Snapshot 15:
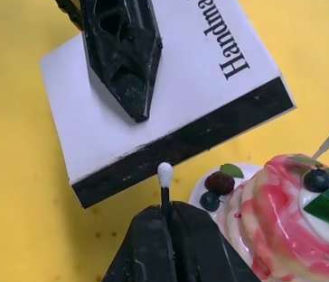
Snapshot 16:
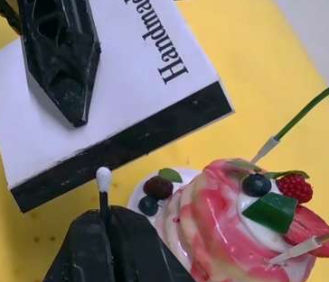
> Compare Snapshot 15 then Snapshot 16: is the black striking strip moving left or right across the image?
left
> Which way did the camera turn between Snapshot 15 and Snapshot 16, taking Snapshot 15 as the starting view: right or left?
right
